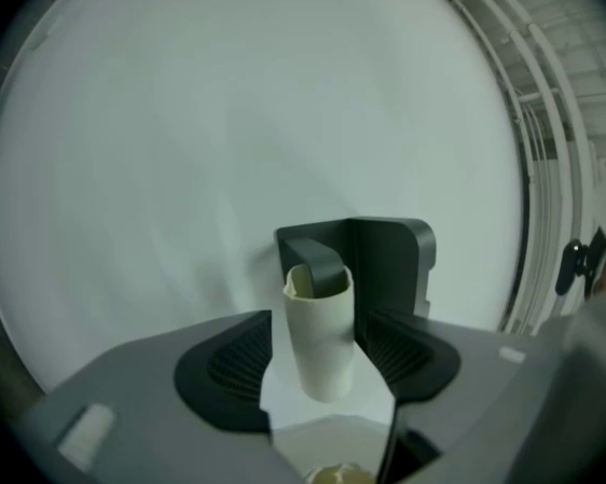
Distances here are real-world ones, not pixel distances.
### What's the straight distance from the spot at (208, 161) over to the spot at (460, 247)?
0.341 metres

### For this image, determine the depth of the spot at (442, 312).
0.200 metres

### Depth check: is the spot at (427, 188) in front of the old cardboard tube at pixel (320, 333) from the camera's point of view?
No

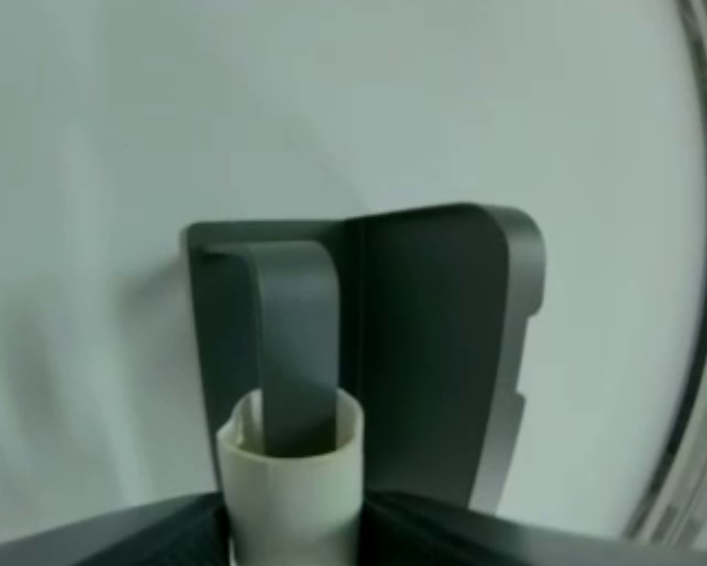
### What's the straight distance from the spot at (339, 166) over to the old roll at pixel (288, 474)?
0.125 metres

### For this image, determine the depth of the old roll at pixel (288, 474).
0.068 metres

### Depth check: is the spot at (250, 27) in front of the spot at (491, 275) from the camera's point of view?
No

